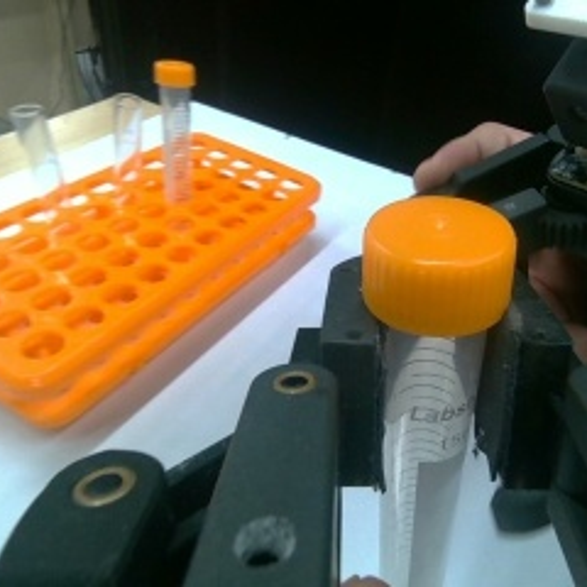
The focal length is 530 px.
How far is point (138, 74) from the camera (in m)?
1.364
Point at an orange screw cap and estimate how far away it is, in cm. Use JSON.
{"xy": [441, 243], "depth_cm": 8.4}
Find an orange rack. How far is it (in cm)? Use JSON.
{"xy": [45, 299], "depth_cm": 26.5}
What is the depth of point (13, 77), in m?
1.747
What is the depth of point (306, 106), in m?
1.228
